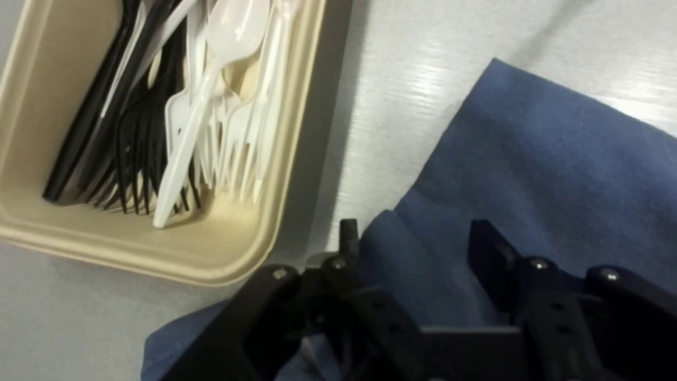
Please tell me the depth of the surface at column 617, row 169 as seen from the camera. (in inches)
6.6 inches
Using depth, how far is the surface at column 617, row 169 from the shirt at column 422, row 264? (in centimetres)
9.3 centimetres
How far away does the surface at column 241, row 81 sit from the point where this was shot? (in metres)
0.200 metres
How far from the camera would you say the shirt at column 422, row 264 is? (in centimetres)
17.8 centimetres
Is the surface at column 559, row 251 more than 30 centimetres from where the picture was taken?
no
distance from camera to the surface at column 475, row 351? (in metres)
0.089 metres
